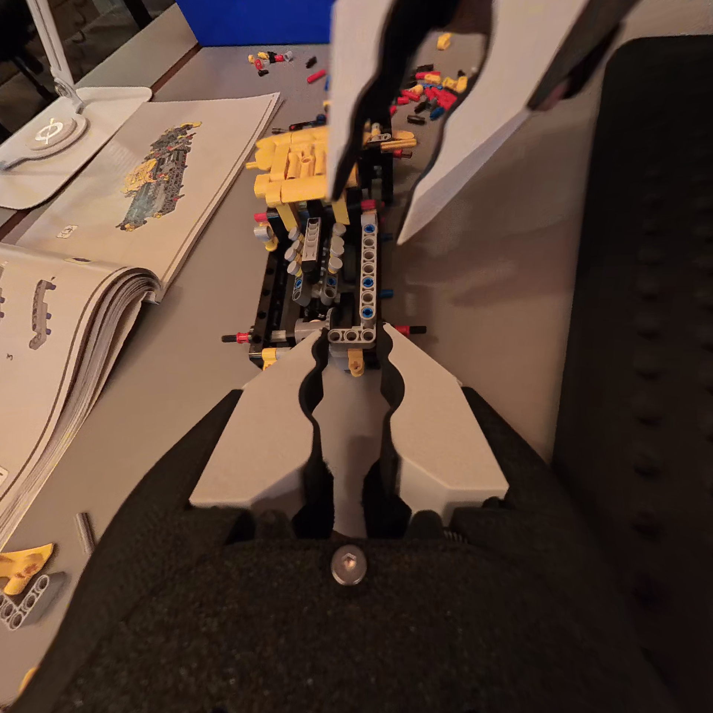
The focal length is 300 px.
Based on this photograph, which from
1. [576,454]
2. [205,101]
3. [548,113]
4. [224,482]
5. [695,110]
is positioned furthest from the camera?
[205,101]

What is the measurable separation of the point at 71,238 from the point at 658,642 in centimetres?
44.2

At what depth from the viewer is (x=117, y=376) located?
0.666ft

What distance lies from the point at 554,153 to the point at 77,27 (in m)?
4.238

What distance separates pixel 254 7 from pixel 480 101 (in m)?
0.451

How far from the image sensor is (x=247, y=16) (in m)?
0.369

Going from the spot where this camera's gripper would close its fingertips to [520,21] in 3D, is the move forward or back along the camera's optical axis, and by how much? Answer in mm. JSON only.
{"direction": "back", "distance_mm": 62}

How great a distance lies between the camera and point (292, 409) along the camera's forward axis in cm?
8.6

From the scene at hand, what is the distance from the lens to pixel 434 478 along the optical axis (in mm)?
67

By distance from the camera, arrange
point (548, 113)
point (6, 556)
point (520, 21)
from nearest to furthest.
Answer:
1. point (520, 21)
2. point (6, 556)
3. point (548, 113)

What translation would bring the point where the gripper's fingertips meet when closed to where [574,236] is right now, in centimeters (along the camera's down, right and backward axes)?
(-6.3, 14.1, -4.1)

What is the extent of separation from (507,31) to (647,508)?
171 millimetres

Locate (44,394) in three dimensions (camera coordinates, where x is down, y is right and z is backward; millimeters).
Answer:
(24, -197, -189)

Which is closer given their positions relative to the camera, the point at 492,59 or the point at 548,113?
the point at 492,59

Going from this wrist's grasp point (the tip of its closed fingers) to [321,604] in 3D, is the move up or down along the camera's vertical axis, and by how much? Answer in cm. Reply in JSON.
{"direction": "down", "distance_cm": 5.2}

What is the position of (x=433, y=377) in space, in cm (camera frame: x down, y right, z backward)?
(0.7, 2.5, -9.9)

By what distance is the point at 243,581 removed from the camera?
0.156 ft

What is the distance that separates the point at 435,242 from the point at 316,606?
21.1cm

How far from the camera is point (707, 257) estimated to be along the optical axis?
0.496 feet

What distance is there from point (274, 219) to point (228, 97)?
0.978 ft

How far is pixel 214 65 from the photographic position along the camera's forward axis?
0.392 meters

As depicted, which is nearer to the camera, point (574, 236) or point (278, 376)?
point (278, 376)

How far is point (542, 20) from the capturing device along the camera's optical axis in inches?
3.50

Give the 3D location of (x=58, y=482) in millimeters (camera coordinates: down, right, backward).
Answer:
(75, -176, -177)

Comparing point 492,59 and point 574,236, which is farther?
point 574,236

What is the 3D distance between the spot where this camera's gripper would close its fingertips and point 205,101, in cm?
38.5

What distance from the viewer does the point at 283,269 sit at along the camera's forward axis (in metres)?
0.193
